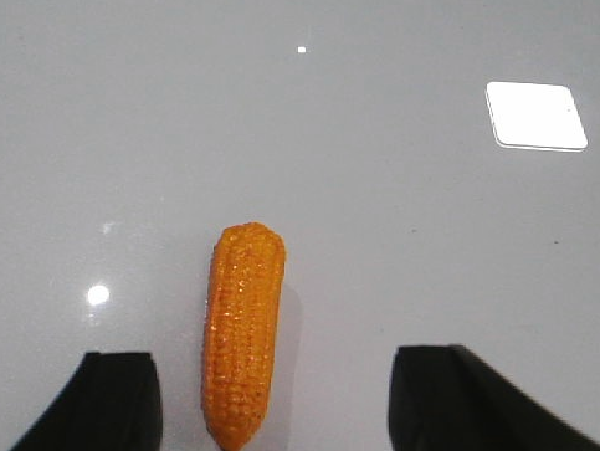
- point x=400, y=410 to point x=486, y=162 dist (meters): 0.416
- deeper of point x=119, y=199 and point x=400, y=410: point x=119, y=199
- point x=286, y=442 depth estimate (meters): 0.346
